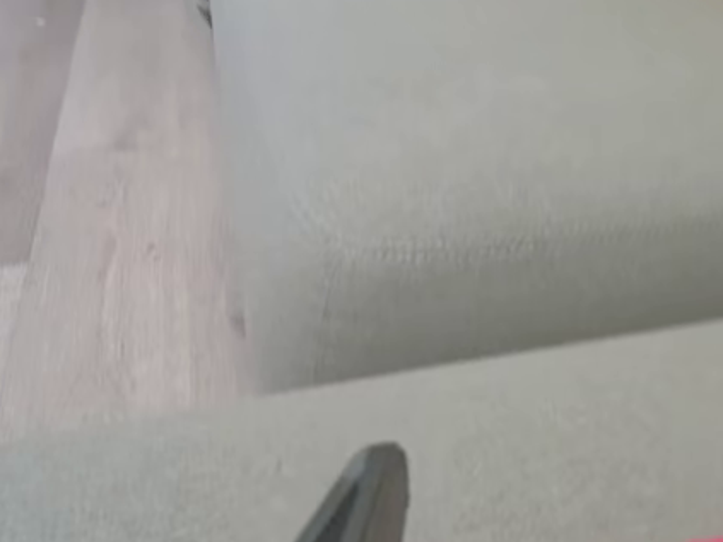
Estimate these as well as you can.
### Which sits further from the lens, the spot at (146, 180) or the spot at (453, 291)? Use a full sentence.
Checking the spot at (453, 291) against the spot at (146, 180), the farther from the camera turns out to be the spot at (146, 180).

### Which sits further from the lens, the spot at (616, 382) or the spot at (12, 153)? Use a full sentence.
Checking the spot at (12, 153) against the spot at (616, 382), the farther from the camera turns out to be the spot at (12, 153).

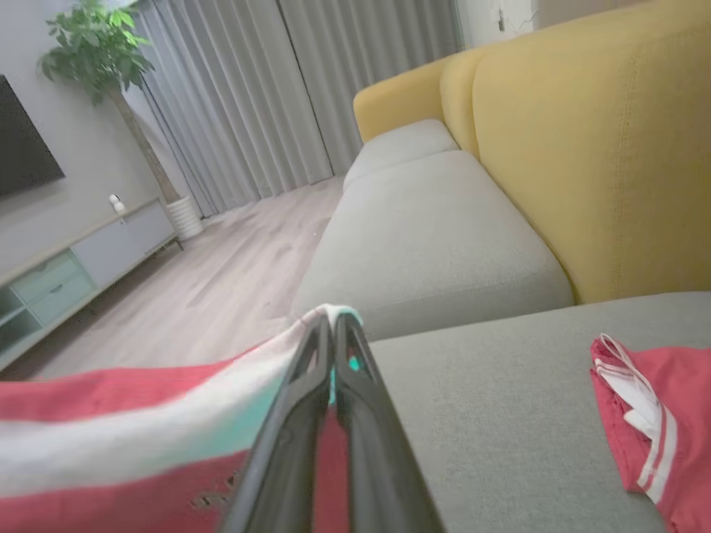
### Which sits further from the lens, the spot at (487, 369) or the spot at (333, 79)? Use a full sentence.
Checking the spot at (333, 79) against the spot at (487, 369), the farther from the camera turns out to be the spot at (333, 79).

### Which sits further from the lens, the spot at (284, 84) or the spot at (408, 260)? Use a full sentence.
Checking the spot at (408, 260) against the spot at (284, 84), the farther from the camera turns out to be the spot at (284, 84).

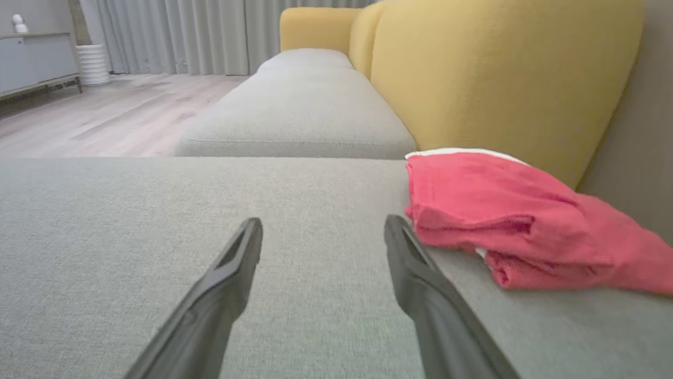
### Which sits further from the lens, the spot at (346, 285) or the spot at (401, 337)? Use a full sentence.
Checking the spot at (401, 337) against the spot at (346, 285), the farther from the camera turns out to be the spot at (346, 285).

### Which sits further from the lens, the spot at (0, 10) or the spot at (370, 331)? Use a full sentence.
Checking the spot at (370, 331) against the spot at (0, 10), the farther from the camera turns out to be the spot at (0, 10).

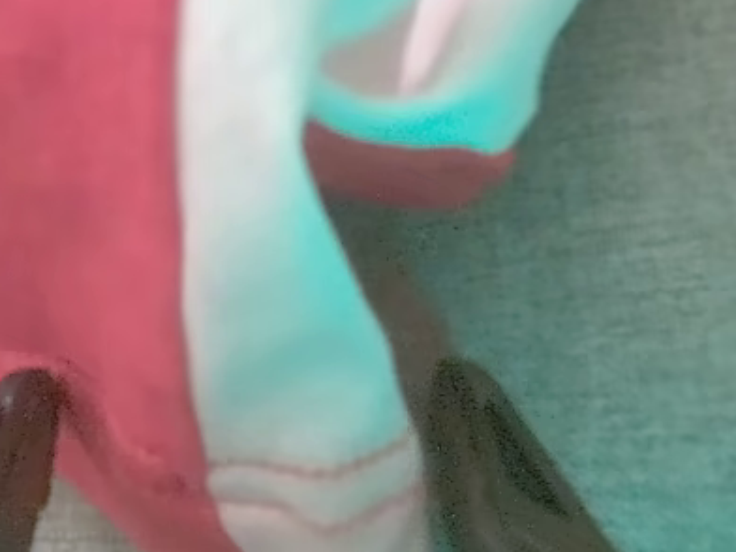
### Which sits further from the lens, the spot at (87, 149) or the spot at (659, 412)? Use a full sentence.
Checking the spot at (659, 412) against the spot at (87, 149), the farther from the camera turns out to be the spot at (659, 412).

